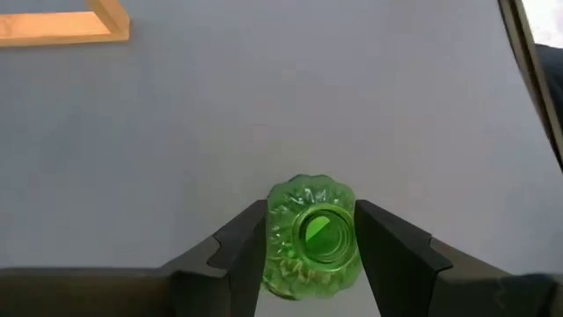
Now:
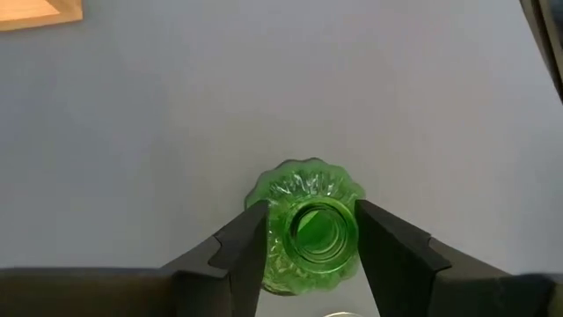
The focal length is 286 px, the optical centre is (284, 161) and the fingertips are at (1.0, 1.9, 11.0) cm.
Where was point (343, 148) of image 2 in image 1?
[349, 168]
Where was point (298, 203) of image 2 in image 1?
[306, 210]
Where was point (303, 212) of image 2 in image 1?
[310, 217]
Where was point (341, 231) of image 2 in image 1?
[344, 234]
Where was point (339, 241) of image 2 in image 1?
[343, 243]
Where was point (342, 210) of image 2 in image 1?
[346, 214]
